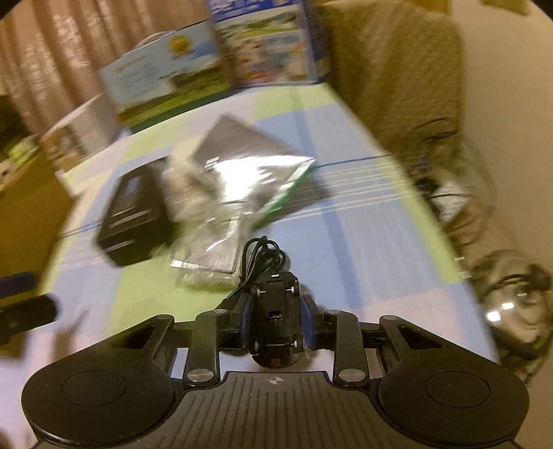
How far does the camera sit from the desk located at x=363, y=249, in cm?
It's roughly 20.3 cm from the lens.
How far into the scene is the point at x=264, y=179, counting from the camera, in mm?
Depth: 238 mm.
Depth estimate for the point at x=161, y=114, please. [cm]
Around 51.9 cm.
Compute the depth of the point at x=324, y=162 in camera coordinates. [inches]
It's about 11.4 in away.
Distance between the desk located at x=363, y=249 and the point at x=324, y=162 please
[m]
Approximately 0.131 m.
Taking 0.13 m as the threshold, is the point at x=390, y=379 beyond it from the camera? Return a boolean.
False
